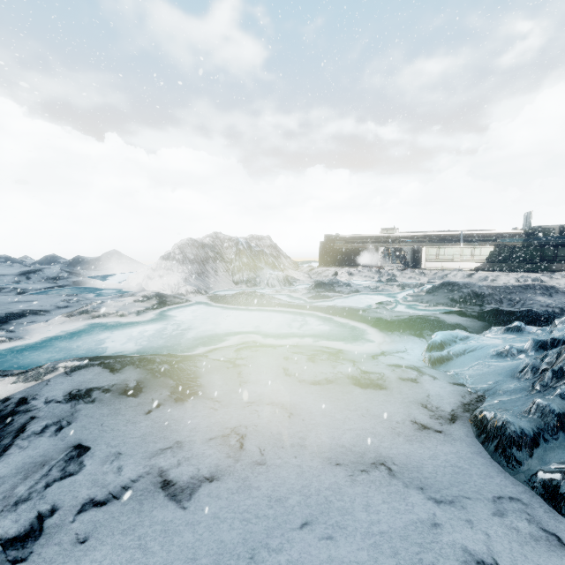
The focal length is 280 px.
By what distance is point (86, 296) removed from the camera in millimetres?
24969

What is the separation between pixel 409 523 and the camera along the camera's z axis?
418 centimetres

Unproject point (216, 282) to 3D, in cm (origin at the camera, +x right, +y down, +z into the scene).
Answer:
(-680, 5, 2922)

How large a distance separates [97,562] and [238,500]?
6.43ft

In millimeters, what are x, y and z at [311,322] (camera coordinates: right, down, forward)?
(1701, 2382, 16750)

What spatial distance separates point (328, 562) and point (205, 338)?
1123 centimetres

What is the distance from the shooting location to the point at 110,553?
387 cm

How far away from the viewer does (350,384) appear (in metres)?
8.27

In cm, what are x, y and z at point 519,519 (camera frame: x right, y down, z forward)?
(358, 358, 427)

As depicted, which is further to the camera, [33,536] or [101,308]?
[101,308]

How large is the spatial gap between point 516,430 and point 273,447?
15.1 feet

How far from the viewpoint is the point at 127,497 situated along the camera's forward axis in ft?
15.2

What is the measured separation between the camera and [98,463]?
526 centimetres

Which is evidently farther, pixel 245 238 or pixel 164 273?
pixel 245 238

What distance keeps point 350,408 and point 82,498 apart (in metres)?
5.68

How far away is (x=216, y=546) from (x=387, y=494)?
2761mm

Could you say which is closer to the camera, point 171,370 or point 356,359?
point 171,370

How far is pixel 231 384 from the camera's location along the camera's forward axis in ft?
28.6

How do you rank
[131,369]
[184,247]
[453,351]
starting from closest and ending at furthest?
1. [131,369]
2. [453,351]
3. [184,247]

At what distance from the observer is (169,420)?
6.65 metres

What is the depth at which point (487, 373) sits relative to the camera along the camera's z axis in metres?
8.12

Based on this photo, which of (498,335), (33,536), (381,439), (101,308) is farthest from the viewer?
(101,308)

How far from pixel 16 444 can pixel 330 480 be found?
20.4ft
